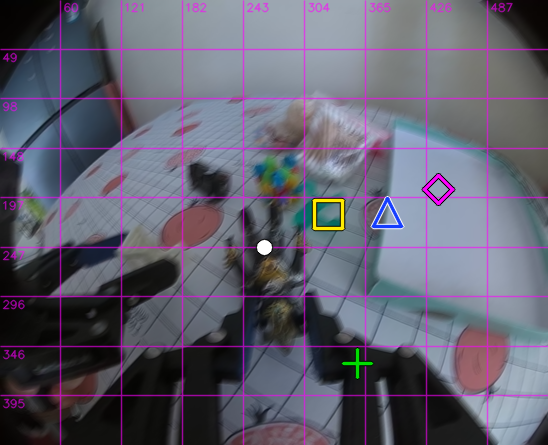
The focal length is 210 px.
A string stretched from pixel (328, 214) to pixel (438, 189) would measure 140 millimeters.
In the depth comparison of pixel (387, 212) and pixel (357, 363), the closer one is pixel (357, 363).
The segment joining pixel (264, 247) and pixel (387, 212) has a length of 91 millimeters.
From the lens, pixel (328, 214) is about 184 millimeters away.
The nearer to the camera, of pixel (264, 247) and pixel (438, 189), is pixel (264, 247).
